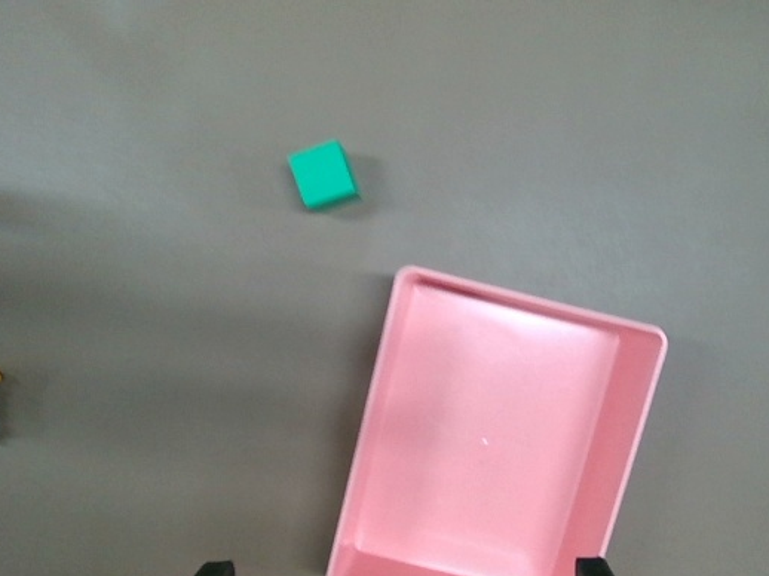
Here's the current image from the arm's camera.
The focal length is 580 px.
For the pink tray near (508, 404) to reach the green cube near (319, 167), which vertical direction in the image does it need to move? -> up
The green cube near (319, 167) is fixed in place; which horizontal direction should the pink tray near (508, 404) be shifted to reach it? -> left
Is the green cube near (319, 167) too wide for the jaws at an opening of 110 mm? Return a boolean. -> false
